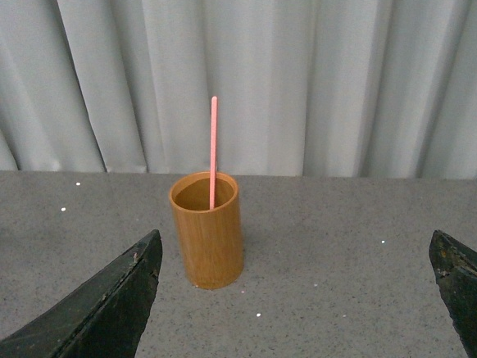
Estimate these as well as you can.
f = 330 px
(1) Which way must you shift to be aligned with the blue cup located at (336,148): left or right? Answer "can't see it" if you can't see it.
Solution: can't see it
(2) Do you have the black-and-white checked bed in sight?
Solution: nope
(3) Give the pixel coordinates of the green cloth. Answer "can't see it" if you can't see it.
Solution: can't see it
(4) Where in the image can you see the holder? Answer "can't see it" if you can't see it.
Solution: (206,230)
